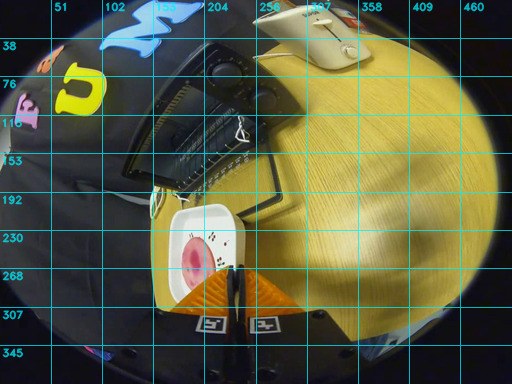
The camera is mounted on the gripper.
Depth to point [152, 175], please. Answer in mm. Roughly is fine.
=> 328 millimetres
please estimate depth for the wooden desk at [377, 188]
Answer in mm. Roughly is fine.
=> 163 millimetres
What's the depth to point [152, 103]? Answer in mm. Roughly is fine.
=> 188 millimetres
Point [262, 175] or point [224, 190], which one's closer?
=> point [262, 175]
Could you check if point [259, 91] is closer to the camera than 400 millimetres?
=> yes
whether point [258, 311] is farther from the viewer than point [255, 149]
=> no
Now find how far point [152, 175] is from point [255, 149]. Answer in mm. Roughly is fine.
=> 221 millimetres
